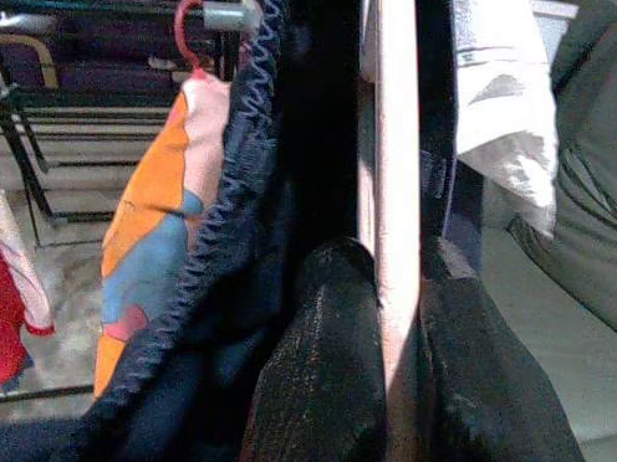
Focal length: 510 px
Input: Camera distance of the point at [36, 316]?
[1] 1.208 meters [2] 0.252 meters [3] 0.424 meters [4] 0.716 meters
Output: [4]
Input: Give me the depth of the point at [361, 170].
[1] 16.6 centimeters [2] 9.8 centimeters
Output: [2]
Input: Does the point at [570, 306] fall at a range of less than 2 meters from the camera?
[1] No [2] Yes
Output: [2]
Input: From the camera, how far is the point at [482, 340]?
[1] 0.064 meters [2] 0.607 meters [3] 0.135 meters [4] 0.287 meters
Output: [1]
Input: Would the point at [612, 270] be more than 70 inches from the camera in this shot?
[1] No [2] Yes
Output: [1]
